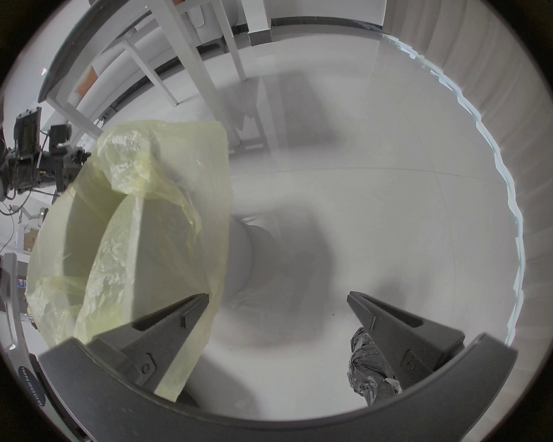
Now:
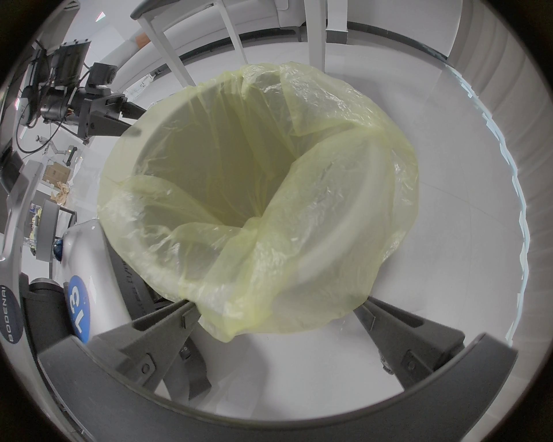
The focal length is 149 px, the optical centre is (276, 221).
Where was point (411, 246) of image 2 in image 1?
[369, 248]
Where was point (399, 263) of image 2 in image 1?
[359, 272]
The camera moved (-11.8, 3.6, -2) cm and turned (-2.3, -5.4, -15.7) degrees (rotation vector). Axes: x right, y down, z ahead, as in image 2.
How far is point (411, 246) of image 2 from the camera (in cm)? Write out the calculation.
In image 1: (369, 248)
Lens distortion: too large to triangulate
Depth by eye ≈ 25.8 cm
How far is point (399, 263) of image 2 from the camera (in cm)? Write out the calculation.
In image 1: (359, 272)
Lens distortion: too large to triangulate
Depth by eye ≈ 25.6 cm
